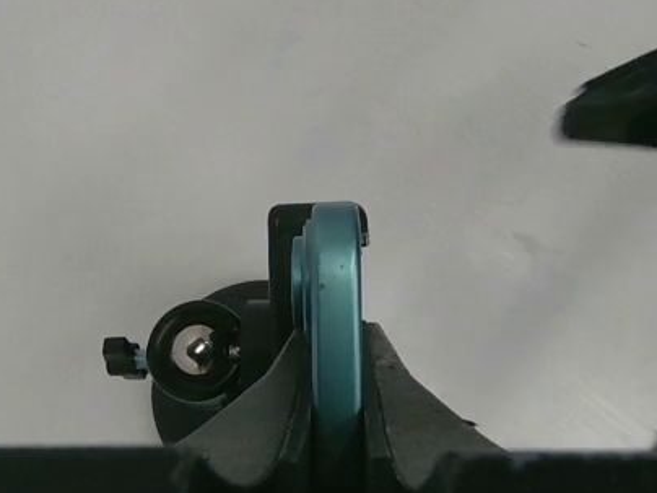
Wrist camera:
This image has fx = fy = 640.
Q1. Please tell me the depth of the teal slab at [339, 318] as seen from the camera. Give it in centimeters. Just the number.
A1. 10.3

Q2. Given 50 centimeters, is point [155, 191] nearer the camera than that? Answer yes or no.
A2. Yes.

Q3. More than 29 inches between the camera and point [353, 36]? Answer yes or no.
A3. No.

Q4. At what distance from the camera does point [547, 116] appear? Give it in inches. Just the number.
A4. 14.7

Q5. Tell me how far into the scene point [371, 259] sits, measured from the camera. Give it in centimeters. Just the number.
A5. 35.1

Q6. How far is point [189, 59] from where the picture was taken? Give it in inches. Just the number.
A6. 15.0

